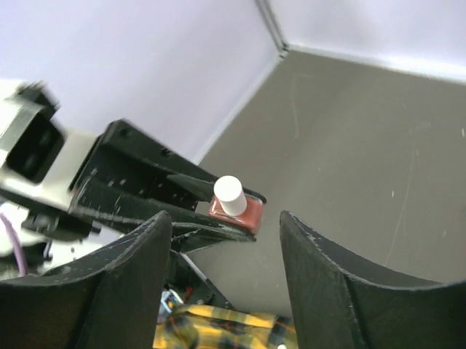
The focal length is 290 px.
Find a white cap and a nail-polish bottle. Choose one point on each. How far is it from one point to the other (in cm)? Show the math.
White cap: at (228, 193), depth ≈ 16.2 cm
Nail-polish bottle: at (231, 206), depth ≈ 17.0 cm
Offset across the image ≈ 0.9 cm
Depth offset = 17.0 − 16.2 = 0.8 cm
Straight-line distance = √(offset across the image² + depth offset²) = √(0.9² + 0.8²) = 1.2 cm
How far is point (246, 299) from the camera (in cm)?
63.5
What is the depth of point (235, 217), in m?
0.186
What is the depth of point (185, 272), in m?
0.701
